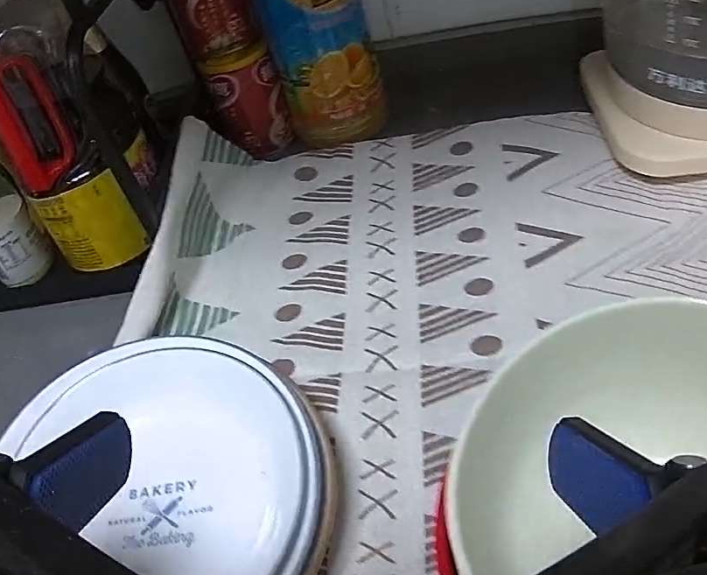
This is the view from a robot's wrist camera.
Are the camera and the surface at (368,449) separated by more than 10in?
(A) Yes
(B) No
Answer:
A
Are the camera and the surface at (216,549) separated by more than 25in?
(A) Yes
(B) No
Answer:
B
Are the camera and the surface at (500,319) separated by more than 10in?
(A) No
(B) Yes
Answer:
B
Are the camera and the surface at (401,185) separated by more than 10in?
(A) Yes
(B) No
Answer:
A
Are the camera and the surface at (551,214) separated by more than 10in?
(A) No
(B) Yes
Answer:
B
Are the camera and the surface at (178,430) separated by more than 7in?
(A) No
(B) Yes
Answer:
B
